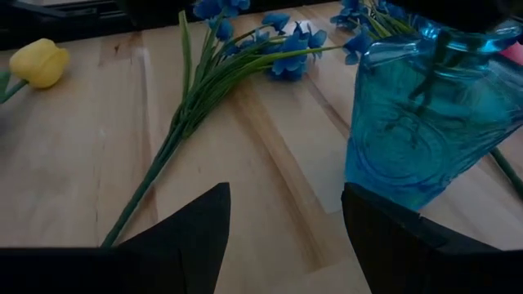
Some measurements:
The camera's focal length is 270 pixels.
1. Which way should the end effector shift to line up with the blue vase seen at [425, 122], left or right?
Right
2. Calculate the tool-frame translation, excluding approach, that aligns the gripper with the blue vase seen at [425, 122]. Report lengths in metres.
Right 0.056 metres; up 0.027 metres
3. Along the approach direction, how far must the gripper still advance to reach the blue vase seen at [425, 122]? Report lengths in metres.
About 0.010 metres
